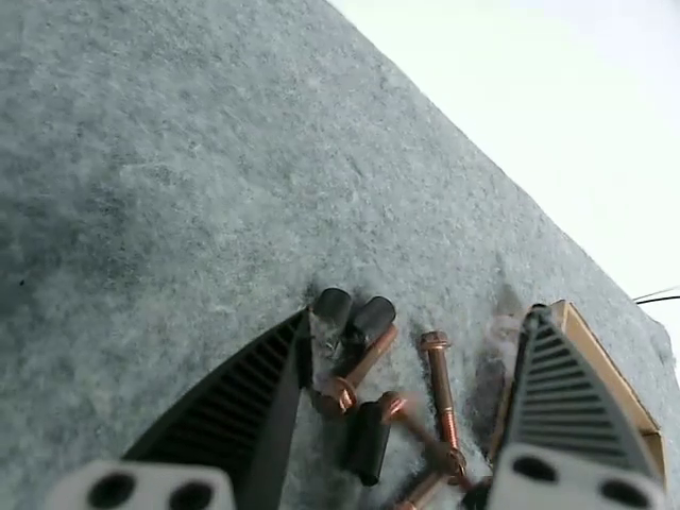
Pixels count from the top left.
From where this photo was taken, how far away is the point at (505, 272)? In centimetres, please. 41.5 centimetres
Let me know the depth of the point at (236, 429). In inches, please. 3.6 inches
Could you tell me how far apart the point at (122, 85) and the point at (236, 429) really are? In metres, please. 0.187 metres
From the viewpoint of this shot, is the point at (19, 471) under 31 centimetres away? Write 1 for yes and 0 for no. 1
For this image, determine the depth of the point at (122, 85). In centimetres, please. 21.9 centimetres
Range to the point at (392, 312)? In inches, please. 10.4 inches
